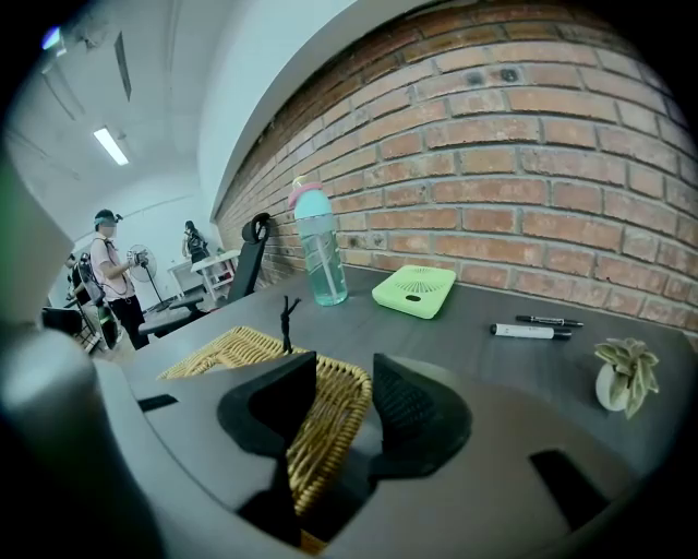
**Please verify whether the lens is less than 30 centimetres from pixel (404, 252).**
no

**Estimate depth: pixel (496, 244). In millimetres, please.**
In camera coordinates, pixel (496, 244) has a depth of 265 millimetres.

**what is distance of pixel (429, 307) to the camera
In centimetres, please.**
Pixel (429, 307) has a depth from the camera of 25.5 centimetres.

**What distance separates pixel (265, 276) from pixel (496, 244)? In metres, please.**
Pixel (265, 276) and pixel (496, 244) are 1.564 metres apart.

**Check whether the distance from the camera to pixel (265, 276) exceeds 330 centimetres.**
no

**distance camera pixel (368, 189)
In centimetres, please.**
Measured from the camera, pixel (368, 189) is 42.7 centimetres away.

